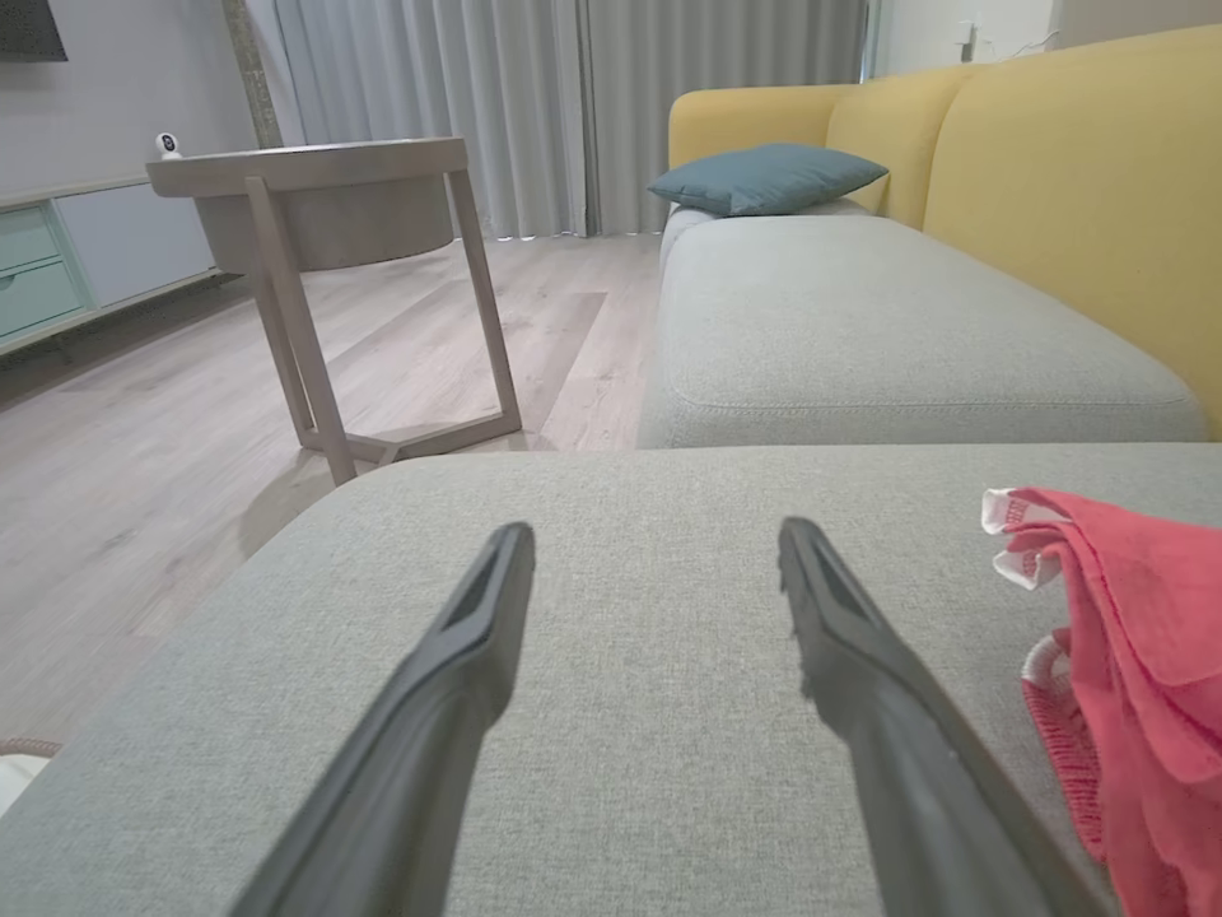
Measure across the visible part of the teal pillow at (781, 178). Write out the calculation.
Actual size ≈ 64.3 cm
Edge pixels: (649, 190), (885, 169)
Apparent size = √((885 - 649)² + (190 - 169)²) = 237 px
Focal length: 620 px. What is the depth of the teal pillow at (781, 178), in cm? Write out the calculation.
Depth = focal length × actual size / apparent size = 620 × 64.3 / 237 = 168.2 cm
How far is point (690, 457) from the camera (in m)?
0.44
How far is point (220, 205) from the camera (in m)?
0.83
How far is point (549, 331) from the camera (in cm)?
196.5
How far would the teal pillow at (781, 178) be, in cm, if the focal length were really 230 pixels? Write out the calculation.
Depth = focal length × actual size / apparent size = 230 × 64.3 / 237 = 62.4 cm
